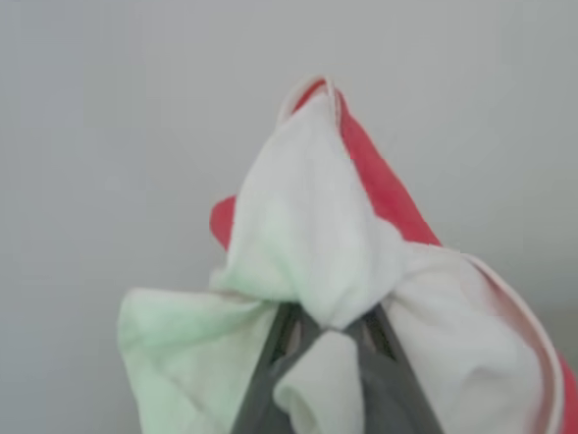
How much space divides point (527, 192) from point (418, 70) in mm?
183

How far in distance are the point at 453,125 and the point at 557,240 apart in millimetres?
189

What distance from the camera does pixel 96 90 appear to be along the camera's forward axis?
49.9 centimetres

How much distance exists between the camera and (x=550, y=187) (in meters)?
0.484

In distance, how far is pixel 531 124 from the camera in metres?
0.442

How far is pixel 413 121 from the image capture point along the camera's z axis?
488 millimetres

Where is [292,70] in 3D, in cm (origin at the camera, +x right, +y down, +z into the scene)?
(0.4, -14.5, 48.1)

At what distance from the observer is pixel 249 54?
47.4cm

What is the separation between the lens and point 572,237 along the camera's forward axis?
0.512 meters

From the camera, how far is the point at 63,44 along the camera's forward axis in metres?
0.487

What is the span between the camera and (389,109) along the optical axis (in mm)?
487

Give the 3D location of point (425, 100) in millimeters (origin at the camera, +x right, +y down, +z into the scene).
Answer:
(135, -115, 468)

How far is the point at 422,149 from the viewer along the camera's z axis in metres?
0.508

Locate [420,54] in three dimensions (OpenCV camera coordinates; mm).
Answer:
(122, -150, 438)
